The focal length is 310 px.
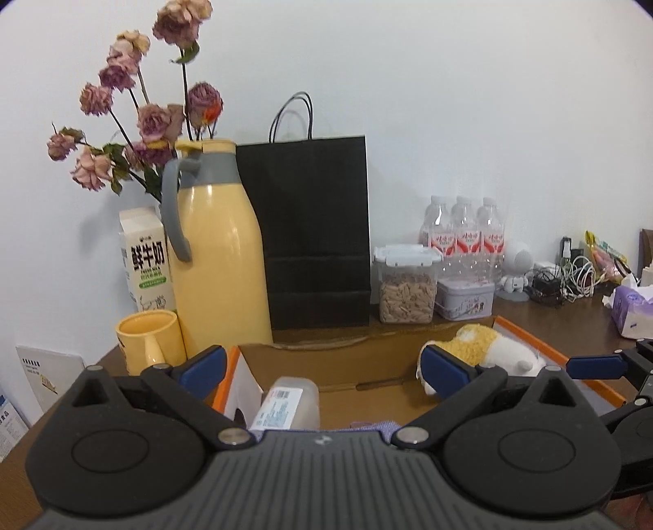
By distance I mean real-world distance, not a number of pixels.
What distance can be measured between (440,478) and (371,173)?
1.966ft

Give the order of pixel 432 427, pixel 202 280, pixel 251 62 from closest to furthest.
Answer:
pixel 432 427 < pixel 202 280 < pixel 251 62

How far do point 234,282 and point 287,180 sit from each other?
0.673 feet

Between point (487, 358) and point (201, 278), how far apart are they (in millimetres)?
342

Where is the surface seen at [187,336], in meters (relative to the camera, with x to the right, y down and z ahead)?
(-0.193, 0.090, 0.390)

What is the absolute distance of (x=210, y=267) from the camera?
365 millimetres

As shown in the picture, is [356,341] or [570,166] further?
[570,166]

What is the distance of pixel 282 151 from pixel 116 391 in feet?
1.563

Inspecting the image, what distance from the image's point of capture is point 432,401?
304 millimetres

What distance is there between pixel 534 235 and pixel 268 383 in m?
0.695

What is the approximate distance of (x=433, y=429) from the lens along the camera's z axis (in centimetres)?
6.2

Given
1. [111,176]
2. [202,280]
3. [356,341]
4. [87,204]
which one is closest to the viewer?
[356,341]

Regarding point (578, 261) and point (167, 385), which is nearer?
point (167, 385)

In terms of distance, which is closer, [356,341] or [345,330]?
[356,341]

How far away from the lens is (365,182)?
1.567ft

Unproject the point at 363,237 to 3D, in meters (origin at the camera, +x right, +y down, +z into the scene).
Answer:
(0.063, -0.058, 0.501)

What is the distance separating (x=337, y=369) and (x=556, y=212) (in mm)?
700

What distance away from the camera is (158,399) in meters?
0.075

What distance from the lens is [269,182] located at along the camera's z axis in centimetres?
49.3

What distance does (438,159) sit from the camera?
58.3cm

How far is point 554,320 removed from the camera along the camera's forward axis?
0.468m

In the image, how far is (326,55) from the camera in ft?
1.716

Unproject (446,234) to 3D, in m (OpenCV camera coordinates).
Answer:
(0.246, -0.077, 0.580)
